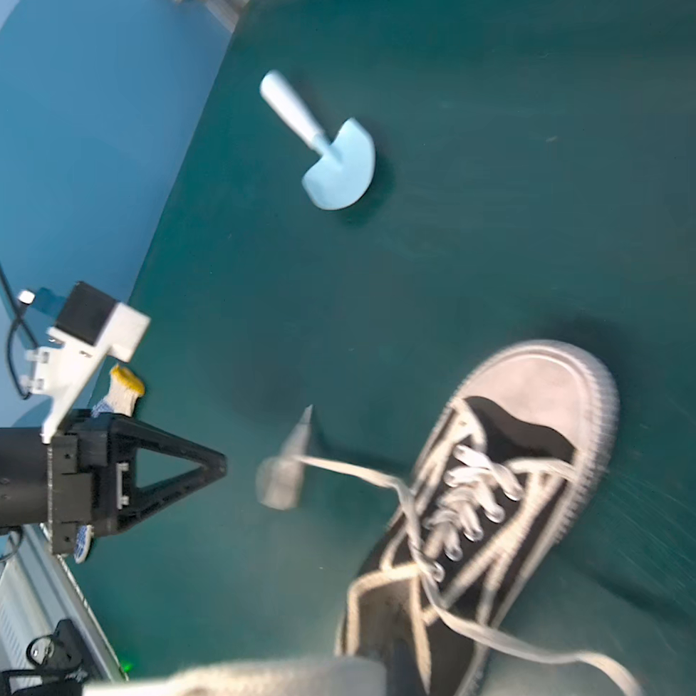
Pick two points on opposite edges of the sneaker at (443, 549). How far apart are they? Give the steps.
True span ≈ 16.2 cm
Opposite edges: (347, 602), (607, 460)
Span in the image = √((607 − 347)² + (602 − 460)²) = 296 px
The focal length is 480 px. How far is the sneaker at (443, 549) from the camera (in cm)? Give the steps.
Distance = focal length × true span ÷ span in the image = 480 × 16.2 ÷ 296 = 26.3 cm
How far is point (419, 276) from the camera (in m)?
0.380
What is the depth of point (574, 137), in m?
0.330
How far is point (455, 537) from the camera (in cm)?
25.7
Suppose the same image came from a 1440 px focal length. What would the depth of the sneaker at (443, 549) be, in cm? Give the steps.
Distance = focal length × true span ÷ span in the image = 1440 × 16.2 ÷ 296 = 78.8 cm
